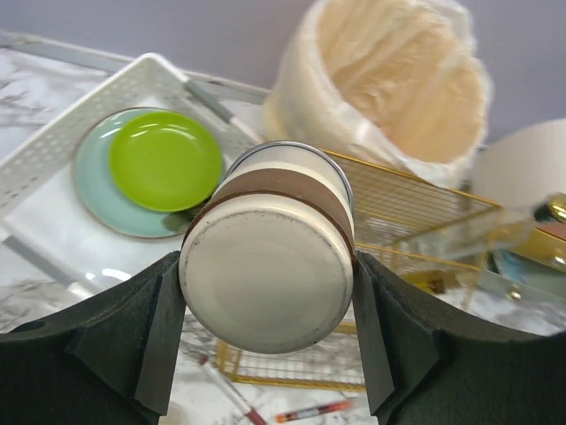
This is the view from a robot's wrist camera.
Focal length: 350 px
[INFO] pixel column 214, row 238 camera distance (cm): 11.9
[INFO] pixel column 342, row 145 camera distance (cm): 33.9
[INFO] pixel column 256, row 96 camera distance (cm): 61.4
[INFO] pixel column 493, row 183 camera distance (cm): 57.7
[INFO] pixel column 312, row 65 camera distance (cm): 34.0
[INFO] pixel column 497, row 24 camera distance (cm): 47.0
